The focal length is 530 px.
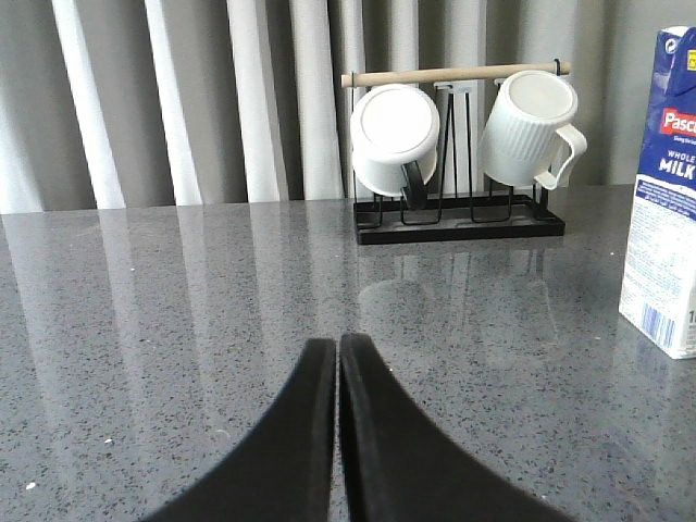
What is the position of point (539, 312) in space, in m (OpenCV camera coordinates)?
(0.146, 0.058, 0.408)

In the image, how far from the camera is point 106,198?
30.26 inches

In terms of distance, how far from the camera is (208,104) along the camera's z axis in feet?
2.43

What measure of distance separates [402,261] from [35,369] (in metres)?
0.32

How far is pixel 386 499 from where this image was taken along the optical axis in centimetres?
6.2

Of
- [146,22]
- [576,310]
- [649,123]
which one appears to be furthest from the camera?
[146,22]

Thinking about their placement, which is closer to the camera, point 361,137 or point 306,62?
point 361,137

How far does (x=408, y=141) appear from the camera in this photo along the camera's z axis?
49.7 centimetres

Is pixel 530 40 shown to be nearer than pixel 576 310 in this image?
No

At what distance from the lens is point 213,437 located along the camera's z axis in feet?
0.96

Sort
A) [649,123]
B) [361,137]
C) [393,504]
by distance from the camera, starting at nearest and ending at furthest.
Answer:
[393,504]
[649,123]
[361,137]

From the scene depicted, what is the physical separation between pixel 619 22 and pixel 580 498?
66.0cm

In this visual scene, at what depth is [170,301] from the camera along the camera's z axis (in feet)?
1.52

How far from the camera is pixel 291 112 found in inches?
29.89

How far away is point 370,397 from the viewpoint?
0.09 meters

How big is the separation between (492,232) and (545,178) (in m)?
0.08

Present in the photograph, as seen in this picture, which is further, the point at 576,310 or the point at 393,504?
the point at 576,310

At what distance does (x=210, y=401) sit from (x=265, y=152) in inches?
18.87

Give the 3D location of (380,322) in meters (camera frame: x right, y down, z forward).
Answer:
(0.024, 0.065, 0.406)

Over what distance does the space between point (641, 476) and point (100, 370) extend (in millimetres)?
327

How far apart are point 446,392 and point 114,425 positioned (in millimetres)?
194

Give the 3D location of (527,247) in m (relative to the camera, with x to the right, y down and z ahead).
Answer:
(0.181, 0.011, 0.541)

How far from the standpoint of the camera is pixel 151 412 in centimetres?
31.8
